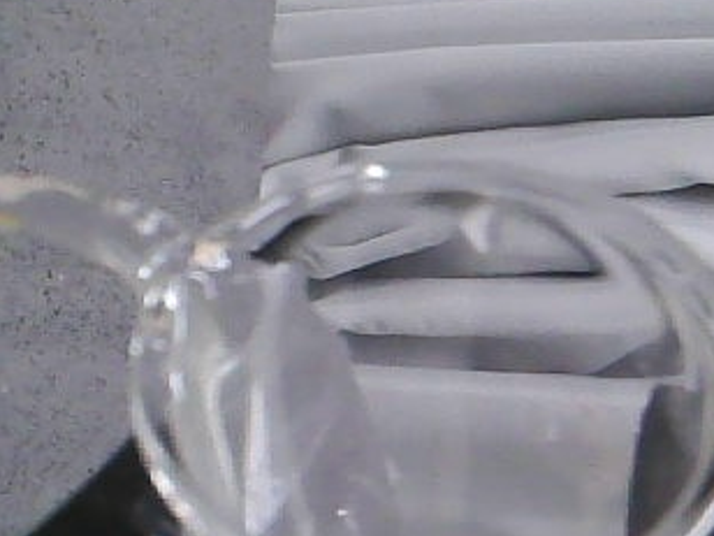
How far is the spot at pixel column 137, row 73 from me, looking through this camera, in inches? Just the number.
20.7
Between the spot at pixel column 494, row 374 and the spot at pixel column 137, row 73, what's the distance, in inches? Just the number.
17.0
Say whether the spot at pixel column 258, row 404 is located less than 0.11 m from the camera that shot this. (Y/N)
Y
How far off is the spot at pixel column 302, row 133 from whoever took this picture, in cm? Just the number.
67.7
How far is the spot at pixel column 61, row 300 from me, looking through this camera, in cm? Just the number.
47.5
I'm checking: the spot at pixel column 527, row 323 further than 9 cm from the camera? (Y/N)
Y
